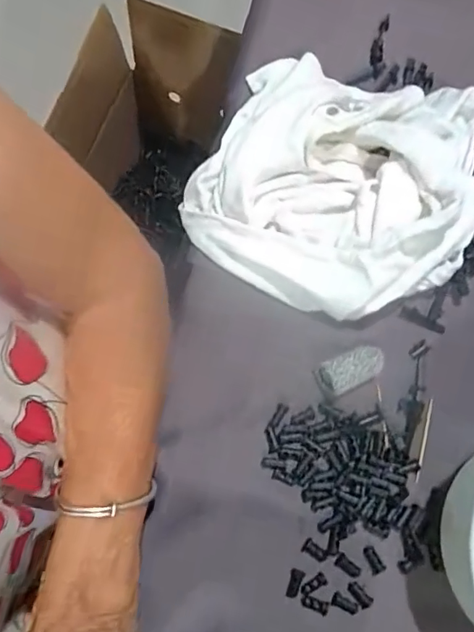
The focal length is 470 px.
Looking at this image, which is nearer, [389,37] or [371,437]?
[371,437]

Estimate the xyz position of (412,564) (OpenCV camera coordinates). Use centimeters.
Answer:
(11.6, 16.5, 29.2)

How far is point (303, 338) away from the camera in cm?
33.2

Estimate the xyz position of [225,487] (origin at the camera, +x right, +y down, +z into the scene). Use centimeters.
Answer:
(-0.7, 11.5, 30.2)

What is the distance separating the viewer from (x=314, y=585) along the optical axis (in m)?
0.289

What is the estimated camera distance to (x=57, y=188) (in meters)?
0.235

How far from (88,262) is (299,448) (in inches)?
7.11

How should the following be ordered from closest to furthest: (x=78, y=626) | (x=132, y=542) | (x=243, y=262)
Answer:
(x=78, y=626)
(x=132, y=542)
(x=243, y=262)

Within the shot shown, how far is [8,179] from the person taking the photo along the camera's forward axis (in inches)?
8.81

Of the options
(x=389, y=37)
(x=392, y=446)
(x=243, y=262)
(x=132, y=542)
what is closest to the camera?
(x=132, y=542)

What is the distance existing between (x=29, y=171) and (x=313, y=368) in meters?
0.210

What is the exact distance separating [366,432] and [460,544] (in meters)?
0.094

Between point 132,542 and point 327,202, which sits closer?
point 132,542

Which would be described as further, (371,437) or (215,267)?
(215,267)

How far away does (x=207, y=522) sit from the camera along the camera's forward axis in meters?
0.294

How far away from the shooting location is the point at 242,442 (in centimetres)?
31.3

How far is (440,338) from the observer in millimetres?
340

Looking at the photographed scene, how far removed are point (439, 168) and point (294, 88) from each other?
0.397 feet

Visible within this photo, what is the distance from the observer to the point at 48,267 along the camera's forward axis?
248 mm

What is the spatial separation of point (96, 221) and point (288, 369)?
15.9cm

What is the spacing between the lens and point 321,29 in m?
0.511

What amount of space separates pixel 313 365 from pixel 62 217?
0.187m

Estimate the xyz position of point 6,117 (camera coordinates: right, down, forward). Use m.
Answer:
(-0.099, -0.085, 0.214)
